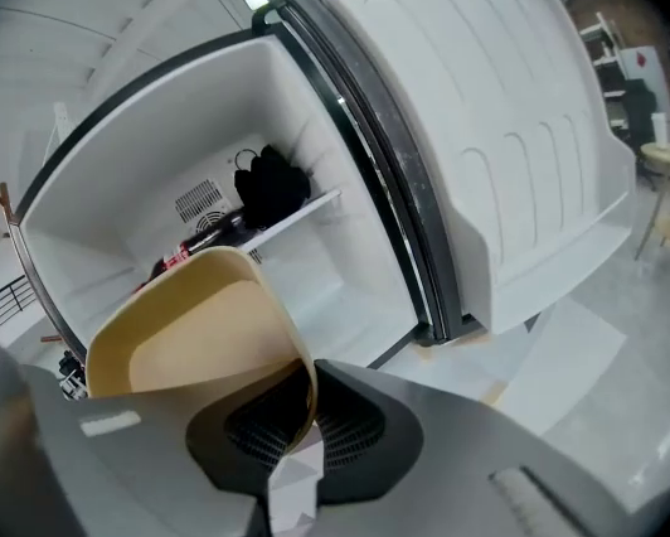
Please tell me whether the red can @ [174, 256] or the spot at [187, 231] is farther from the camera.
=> the spot at [187, 231]
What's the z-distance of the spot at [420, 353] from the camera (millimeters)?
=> 285 millimeters
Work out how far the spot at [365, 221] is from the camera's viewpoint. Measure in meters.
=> 0.221 meters
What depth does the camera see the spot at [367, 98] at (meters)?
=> 0.123 meters
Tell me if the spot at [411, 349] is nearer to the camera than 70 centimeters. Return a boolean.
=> true
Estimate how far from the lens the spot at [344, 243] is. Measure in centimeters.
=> 30.8 centimeters
